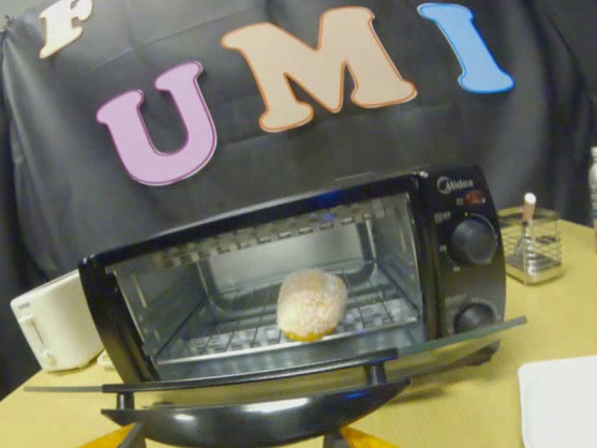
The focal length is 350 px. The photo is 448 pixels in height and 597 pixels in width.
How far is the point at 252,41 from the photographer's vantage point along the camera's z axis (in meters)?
0.710

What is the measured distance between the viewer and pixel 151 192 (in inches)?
31.23

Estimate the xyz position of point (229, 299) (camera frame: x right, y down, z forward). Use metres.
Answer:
(-0.095, 0.120, 0.471)

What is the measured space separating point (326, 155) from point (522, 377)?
611 mm

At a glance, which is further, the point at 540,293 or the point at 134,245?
the point at 540,293

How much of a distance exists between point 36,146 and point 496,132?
46.19 inches

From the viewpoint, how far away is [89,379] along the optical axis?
401mm

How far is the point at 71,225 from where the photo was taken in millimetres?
803

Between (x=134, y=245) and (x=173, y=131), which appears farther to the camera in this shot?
(x=173, y=131)

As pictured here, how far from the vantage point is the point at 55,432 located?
0.837ft

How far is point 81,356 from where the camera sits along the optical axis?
45.8 cm

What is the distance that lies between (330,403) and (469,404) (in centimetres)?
20.5

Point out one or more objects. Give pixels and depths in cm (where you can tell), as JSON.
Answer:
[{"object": "black toaster oven", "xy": [462, 279], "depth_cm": 24.8}, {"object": "white square plate", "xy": [590, 413]}, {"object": "white toaster", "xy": [56, 322], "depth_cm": 44.7}, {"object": "small wire holder", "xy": [533, 247]}]

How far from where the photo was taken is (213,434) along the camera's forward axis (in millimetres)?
99

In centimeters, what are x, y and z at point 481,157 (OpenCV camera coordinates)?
(41.8, -19.4, 71.2)

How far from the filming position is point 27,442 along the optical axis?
231mm

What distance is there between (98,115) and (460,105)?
34.18 inches
